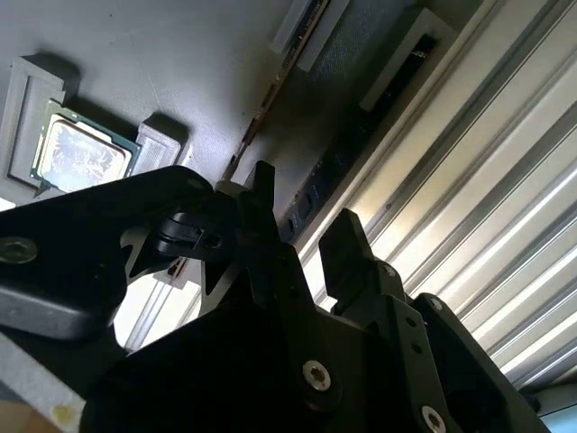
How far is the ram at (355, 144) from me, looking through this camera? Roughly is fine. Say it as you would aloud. Five inches.
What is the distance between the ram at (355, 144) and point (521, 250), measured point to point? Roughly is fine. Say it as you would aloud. Five inches.
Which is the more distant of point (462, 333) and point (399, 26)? Point (399, 26).
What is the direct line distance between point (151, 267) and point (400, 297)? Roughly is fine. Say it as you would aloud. Three inches.
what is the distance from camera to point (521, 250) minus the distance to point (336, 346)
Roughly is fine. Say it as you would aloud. Four inches.
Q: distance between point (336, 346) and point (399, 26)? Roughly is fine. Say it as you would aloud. Five inches.
